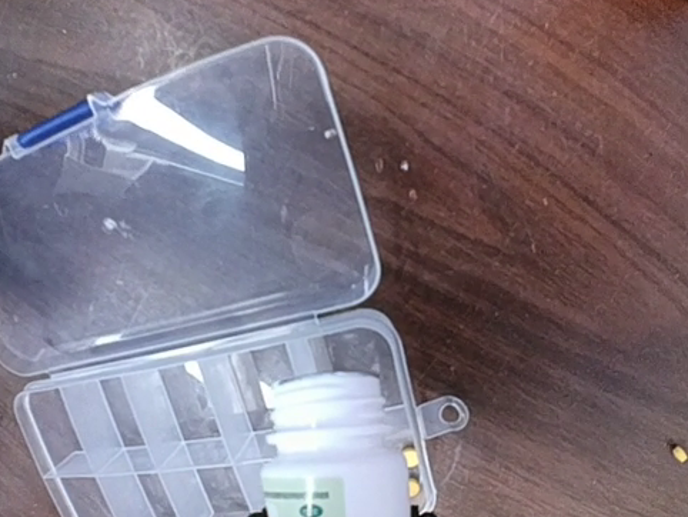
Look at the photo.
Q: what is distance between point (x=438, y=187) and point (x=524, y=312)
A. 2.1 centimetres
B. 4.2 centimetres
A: B. 4.2 centimetres
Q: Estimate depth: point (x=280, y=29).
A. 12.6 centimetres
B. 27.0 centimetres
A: A. 12.6 centimetres
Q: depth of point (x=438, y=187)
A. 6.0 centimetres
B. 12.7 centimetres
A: B. 12.7 centimetres
